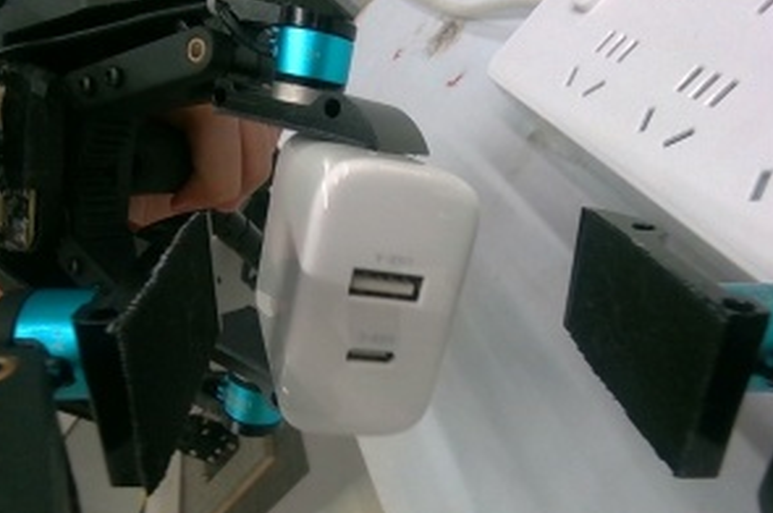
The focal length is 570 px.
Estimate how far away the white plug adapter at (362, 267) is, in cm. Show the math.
Physical size ≈ 4.7 cm
Edge pixels: (330, 430), (385, 155)
Apparent size = √((385 - 330)² + (430 - 155)²) = 280 px
Distance = focal length × physical size / apparent size = 570 × 4.7 / 280 = 9.6 cm
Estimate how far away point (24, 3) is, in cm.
14.1
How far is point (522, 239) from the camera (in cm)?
21.8
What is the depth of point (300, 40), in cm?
10.8
